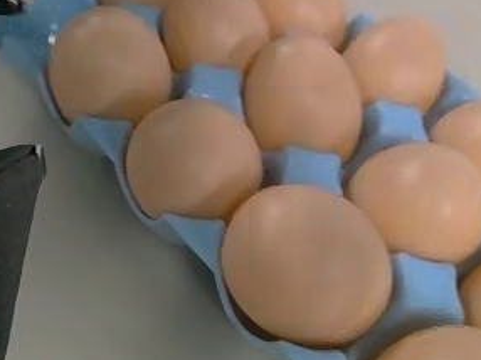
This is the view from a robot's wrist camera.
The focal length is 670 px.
How wide is the outer egg located at (108, 69), so I know how far to open the claw? 39 millimeters
